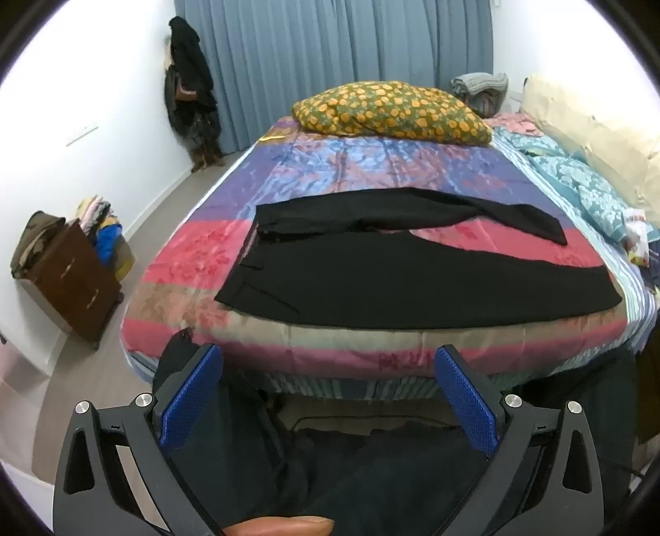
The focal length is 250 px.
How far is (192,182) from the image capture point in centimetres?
211.0

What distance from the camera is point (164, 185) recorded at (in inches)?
76.79

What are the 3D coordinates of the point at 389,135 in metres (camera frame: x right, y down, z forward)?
(0.298, -0.640, 1.053)

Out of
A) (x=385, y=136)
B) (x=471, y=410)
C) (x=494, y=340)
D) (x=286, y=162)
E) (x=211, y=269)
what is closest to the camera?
(x=471, y=410)

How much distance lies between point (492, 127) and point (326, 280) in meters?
1.75

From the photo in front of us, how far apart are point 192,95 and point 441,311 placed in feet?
8.06

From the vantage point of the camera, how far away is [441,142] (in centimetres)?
100.2

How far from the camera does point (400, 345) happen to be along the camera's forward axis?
350mm

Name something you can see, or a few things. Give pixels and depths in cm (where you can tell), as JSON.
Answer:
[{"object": "brown cabinet", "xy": [78, 280]}, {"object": "bed", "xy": [330, 173], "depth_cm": 78.4}]

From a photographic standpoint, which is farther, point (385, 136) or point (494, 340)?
point (385, 136)

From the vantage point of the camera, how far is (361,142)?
3.311 feet

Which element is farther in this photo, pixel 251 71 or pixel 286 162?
pixel 251 71

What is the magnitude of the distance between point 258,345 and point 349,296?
0.535ft

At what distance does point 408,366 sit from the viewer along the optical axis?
352mm

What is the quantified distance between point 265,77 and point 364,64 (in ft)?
3.20

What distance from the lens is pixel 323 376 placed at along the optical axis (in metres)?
0.39

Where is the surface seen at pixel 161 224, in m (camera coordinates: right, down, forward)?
(-1.257, -0.356, 1.619)

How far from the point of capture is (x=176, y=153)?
6.646 ft
